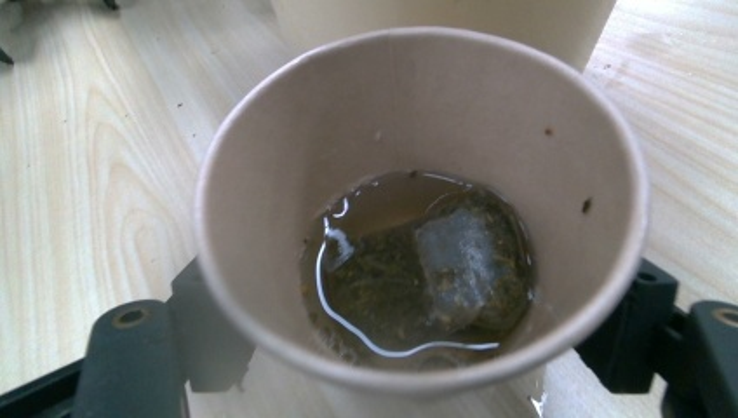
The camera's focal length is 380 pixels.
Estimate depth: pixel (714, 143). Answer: About 0.152m
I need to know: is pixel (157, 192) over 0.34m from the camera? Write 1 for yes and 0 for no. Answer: 0
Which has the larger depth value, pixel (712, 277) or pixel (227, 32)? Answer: Pixel (227, 32)
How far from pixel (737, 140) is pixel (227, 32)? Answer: About 0.285m
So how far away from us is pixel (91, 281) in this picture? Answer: About 0.158m
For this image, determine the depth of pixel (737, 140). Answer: About 0.151m
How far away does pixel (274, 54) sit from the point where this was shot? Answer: About 0.235m
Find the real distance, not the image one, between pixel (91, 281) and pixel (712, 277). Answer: About 0.233m
